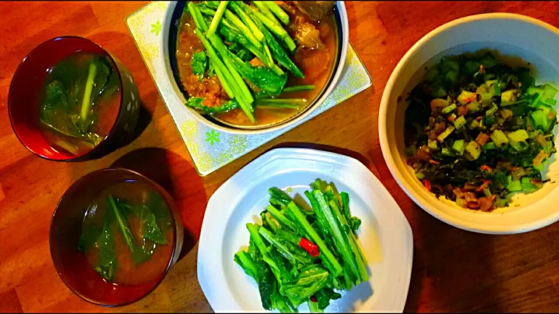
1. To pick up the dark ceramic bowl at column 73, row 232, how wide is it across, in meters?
Looks like 0.117 meters.
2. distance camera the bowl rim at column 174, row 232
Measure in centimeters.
The camera is 49.0 centimeters from the bowl rim at column 174, row 232.
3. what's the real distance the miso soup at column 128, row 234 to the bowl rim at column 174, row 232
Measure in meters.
0.053 meters
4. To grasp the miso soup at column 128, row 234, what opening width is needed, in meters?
Something like 0.092 meters.
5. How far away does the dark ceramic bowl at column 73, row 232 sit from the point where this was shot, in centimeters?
About 51.3 centimeters from the camera.
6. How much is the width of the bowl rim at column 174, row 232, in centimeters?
Best guess: 11.9 centimeters.
